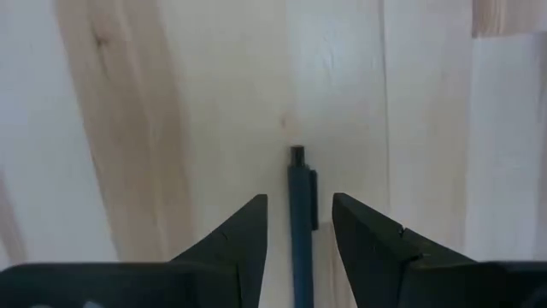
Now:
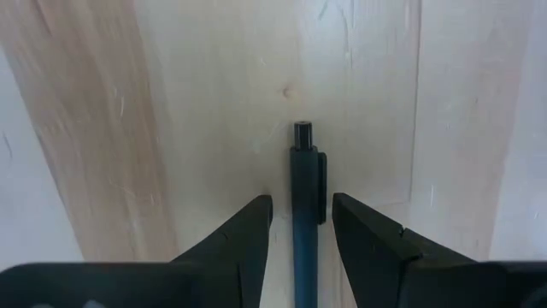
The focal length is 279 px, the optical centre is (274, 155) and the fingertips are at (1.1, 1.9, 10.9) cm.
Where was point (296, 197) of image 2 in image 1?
[293, 205]
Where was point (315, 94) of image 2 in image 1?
[306, 123]
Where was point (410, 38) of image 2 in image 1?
[378, 80]
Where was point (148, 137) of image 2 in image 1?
[176, 157]
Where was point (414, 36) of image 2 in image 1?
[381, 79]
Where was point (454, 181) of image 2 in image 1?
[422, 192]
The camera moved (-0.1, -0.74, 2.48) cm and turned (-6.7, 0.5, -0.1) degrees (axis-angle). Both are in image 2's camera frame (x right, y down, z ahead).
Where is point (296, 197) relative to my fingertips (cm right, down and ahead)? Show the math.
Same point in image 1: (293, 205)
Lens distortion: small
With the camera's turn undone = (293, 205) rotated by (6.7, -0.5, 0.1) degrees = (290, 172)
Shift in y = 172 - 197 = -25 px
Pixels from centre = 172 - 155 = 17 px
Depth = (focal length * move down - pixels from centre * move ahead) / shift = (279 * (-0.74) - 17 * 2.48) / (-25) = (-206.46 - 42.16) / (-25) = -248.62 / (-25) = 9.9 cm
Right of the camera = (x - centre x) * depth / focal length = (296 - 274) * 9.9 / 279 = 0.8 cm
Down from the camera = (y - centre y) * depth / focal length = (197 - 155) * 9.9 / 279 = 1.5 cm
Offset = (right, down, depth) - fingertips = (0.8, 1.5, 9.9) - (1.1, 1.9, 10.9) = (-0.3, -0.4, -1.0) cm
Would the fingertips close on that exact spot? yes
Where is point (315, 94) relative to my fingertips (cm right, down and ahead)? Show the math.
Same point in image 1: (306, 123)
Lens distortion: small
With the camera's turn undone = (306, 123) rotated by (6.7, -0.5, 0.1) degrees = (304, 89)
Shift in x = 304 - 315 = -11 px
Pixels from centre = 304 - 274 = 30 px
Depth = (focal length * move right - pixels from centre * move ahead) / shift = (279 * (-0.1) - 30 * 2.48) / (-11) = (-27.9 - 74.4) / (-11) = -102.3 / (-11) = 9.3 cm
Right of the camera = (x - centre x) * depth / focal length = (315 - 274) * 9.3 / 279 = 1.4 cm
Down from the camera = (y - centre y) * depth / focal length = (94 - 155) * 9.3 / 279 = -2.0 cm
Offset = (right, down, depth) - fingertips = (1.4, -2.0, 9.3) - (1.1, 1.9, 10.9) = (0.3, -3.9, -1.6) cm
Would the fingertips close on that exact spot? no
